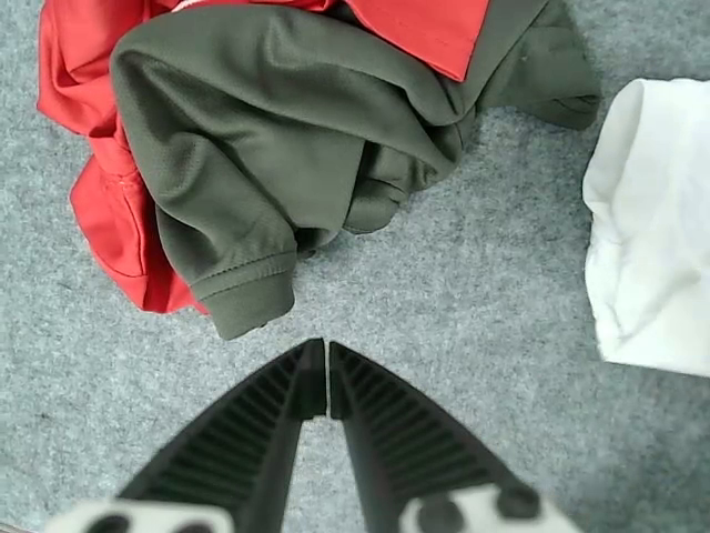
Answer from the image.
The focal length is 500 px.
Q: Tell me how far it is between the spot at pixel (91, 142) and the spot at pixel (423, 492). [cm] Answer in a sentence.
A: The vector from the spot at pixel (91, 142) to the spot at pixel (423, 492) has a length of 19.8cm.
Q: depth of the spot at pixel (231, 228)
[cm] Answer in a sentence.
A: The distance between the camera and the spot at pixel (231, 228) comes out to 19.5cm.
Q: Tell me how far into the scene the spot at pixel (616, 230) sits, measured from the camera. [cm] Answer in a sentence.
A: The camera is separated from the spot at pixel (616, 230) by 22.4cm.
Q: Distance between the spot at pixel (231, 228) and the spot at pixel (378, 187) please
[cm] Answer in a sentence.
A: Between the spot at pixel (231, 228) and the spot at pixel (378, 187), the distance is 7.0cm.
Q: What's the distance to the spot at pixel (423, 492) from the camera position (cm)? Answer in a sentence.
A: The image puts the spot at pixel (423, 492) at a depth of 8.1cm.
